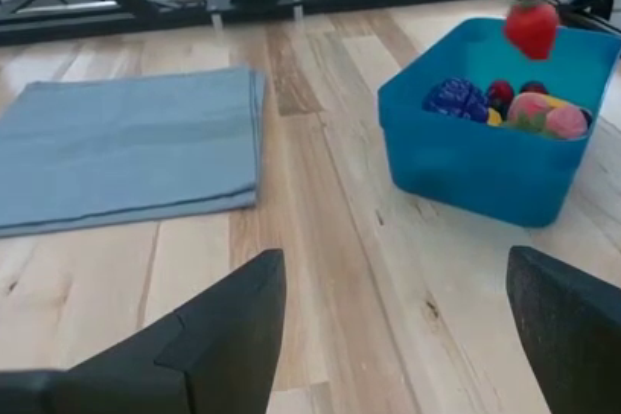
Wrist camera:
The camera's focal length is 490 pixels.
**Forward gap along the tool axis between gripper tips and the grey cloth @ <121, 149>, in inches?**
10.9 in

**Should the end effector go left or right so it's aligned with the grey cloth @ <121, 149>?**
left

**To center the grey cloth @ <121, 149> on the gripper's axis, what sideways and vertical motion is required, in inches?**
left: 7.6 in, down: 2.3 in

